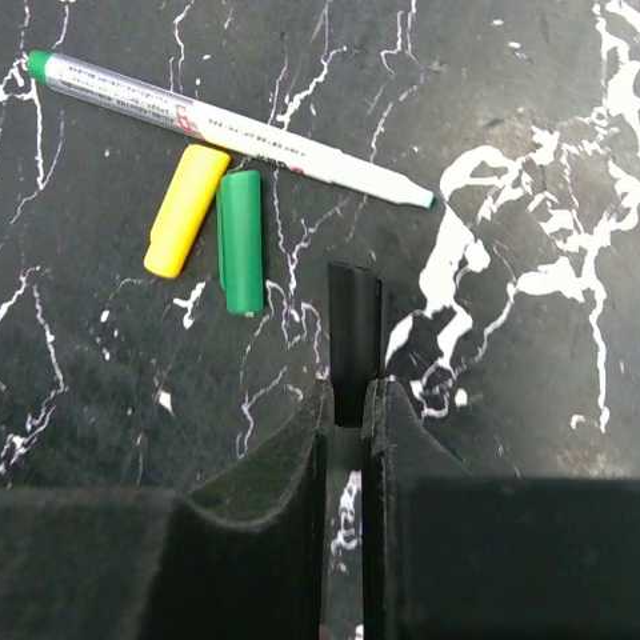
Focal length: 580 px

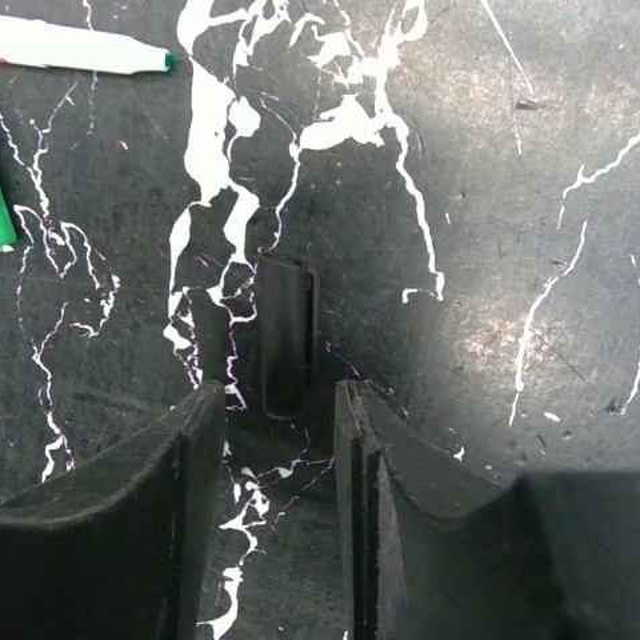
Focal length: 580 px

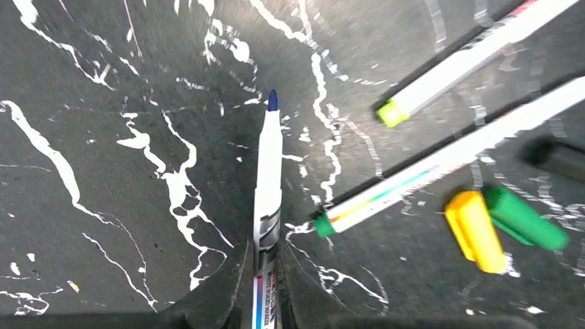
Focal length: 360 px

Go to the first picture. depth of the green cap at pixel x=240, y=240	17.0 centimeters.
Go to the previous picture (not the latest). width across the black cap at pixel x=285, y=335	1.4 centimeters.
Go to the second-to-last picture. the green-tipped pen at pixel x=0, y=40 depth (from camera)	13.1 centimeters.
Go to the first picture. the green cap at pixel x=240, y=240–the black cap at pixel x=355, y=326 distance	5.2 centimeters.
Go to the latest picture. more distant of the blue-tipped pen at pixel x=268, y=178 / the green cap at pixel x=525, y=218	The green cap.
